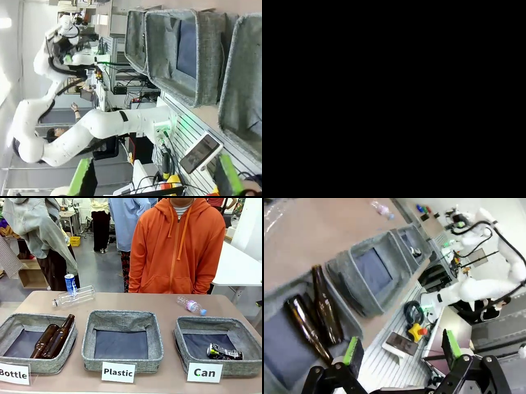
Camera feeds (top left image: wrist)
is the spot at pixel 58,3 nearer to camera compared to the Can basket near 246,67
Nope
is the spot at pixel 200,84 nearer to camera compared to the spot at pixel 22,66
Yep
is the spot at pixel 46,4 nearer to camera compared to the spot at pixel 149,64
Nope
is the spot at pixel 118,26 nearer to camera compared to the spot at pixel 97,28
Nope
